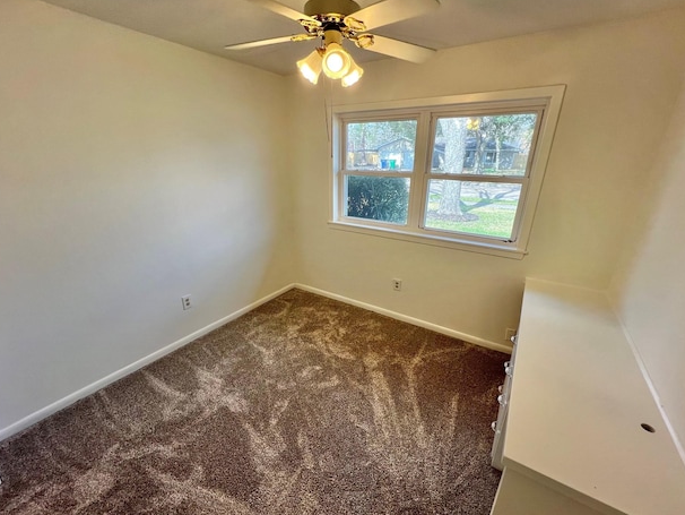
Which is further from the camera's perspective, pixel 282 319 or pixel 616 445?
pixel 282 319

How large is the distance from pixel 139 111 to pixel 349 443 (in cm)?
244

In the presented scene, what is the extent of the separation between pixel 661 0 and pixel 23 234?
3.39m

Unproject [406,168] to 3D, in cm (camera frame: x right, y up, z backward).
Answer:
(56, 78, -257)

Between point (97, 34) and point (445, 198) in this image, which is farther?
point (445, 198)

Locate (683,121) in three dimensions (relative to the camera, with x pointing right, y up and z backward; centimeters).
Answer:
(164, 65, -141)

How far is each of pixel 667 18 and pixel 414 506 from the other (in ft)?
8.84

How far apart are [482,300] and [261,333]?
193 centimetres

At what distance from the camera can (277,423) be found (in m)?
1.78

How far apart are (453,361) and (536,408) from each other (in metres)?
1.27

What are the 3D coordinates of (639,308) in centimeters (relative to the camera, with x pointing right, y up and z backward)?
(148, -25, -145)

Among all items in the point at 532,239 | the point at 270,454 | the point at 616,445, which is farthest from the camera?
the point at 532,239

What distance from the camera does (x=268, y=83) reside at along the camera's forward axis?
107 inches

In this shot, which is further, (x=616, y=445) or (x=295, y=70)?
(x=295, y=70)

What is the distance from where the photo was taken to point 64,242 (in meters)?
1.76

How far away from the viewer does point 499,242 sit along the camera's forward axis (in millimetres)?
2281

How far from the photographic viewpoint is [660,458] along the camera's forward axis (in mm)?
892

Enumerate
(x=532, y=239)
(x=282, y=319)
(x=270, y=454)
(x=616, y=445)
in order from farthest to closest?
(x=282, y=319), (x=532, y=239), (x=270, y=454), (x=616, y=445)

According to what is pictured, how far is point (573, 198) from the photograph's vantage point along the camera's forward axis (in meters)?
1.90

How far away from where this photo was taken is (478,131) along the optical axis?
7.20 ft

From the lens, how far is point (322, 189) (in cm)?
300

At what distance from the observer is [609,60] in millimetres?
1634

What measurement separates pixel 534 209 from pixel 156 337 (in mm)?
2973
